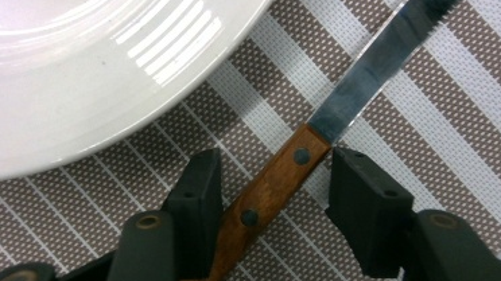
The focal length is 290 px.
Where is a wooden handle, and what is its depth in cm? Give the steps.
Pixel: (260, 202)
Edge pixels: (231, 206), (261, 231)
Size in pixels = √((261 − 231)² + (231 − 206)²) = 39 px
Actual size ≈ 1.2 cm
Distance from the camera = focal length × actual size ÷ size in pixels = 290 × 1.2 ÷ 39 = 8.9 cm
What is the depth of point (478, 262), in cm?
5.3
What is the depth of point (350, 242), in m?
0.083
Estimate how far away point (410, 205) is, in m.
0.068
